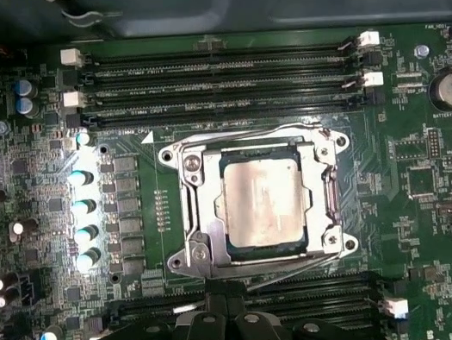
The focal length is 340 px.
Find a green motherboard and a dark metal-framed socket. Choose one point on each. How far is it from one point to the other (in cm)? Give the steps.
Green motherboard: at (136, 186), depth ≈ 17.5 cm
Dark metal-framed socket: at (188, 212), depth ≈ 17.7 cm
Offset across the image ≈ 3.0 cm
Depth offset = 17.7 - 17.5 = 0.2 cm
Straight-line distance = √(offset across the image² + depth offset²) = √(3.0² + 0.2²) = 3.0 cm
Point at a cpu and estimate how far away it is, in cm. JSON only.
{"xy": [264, 204], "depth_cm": 17.6}
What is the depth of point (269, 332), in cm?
10.0
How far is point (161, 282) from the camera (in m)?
0.179
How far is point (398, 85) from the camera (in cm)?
19.1
